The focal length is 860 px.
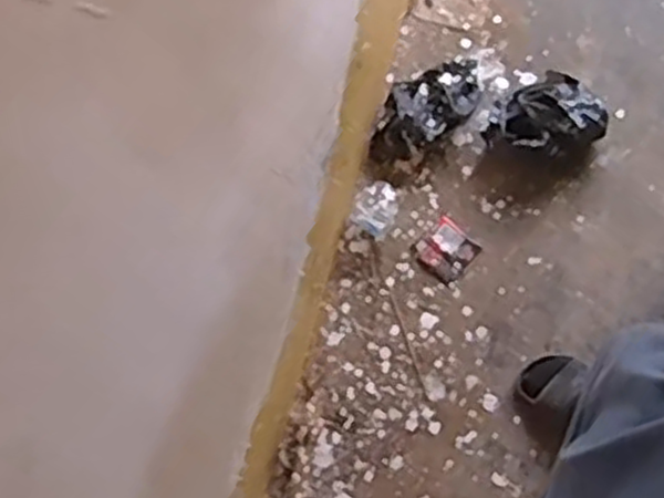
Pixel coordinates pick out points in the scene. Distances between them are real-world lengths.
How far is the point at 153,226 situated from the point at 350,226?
2.390 ft

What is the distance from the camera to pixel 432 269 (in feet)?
4.700

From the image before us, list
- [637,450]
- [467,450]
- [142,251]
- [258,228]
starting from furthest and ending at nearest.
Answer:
1. [467,450]
2. [258,228]
3. [142,251]
4. [637,450]

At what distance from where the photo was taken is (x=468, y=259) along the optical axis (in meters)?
1.425

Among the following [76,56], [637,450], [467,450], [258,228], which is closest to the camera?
[637,450]

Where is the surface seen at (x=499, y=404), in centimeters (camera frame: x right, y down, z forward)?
(27.1, 25.2, 136.9)

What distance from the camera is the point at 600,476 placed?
52.1cm

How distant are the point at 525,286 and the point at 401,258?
213mm

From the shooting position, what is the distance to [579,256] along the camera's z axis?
141.8 centimetres

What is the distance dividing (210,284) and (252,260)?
0.121 m

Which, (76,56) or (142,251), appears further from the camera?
(142,251)

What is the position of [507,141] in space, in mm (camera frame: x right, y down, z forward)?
(298, -184, 1435)

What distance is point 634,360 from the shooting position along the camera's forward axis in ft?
1.862

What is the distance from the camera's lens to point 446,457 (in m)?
1.362

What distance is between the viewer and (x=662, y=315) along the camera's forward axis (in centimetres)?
137.6

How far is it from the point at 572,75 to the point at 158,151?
95.9cm

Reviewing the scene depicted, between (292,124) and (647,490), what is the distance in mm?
670

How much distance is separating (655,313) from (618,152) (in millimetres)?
282

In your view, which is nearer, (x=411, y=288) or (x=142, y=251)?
(x=142, y=251)

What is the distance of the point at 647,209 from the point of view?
1.406 m

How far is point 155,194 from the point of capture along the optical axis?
738 millimetres

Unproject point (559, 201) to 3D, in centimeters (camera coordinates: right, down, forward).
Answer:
(38.9, -8.1, 143.6)
